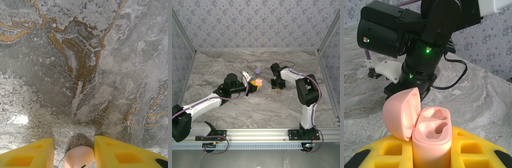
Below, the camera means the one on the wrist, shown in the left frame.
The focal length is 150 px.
Query: what is distance of the pale pink earbud near (79,159) to the camera
Tell me briefly.
Result: The range from the camera to the pale pink earbud near (79,159) is 89 mm.
Query: Tell me how far into the scene pixel (16,95) sits, measured from the camera. Tell me briefly.
Result: From the lens, pixel (16,95) is about 81 mm away.
Query: I'd like to know which is nearer the camera: pixel (142,121) or pixel (64,8). Tell me briefly.
Result: Between pixel (142,121) and pixel (64,8), the one closer to the camera is pixel (64,8).
Query: Check whether the distance from the camera to pixel (50,148) is below 200 mm.
Result: Yes
Query: Compute the depth of pixel (102,23) in camera coordinates. Tell me briefly.
Result: From the lens, pixel (102,23) is about 70 mm away.
Query: Tell me the distance from the viewpoint to pixel (64,62). Tell me briefly.
Result: From the viewpoint of this photo, pixel (64,62) is 76 mm away.
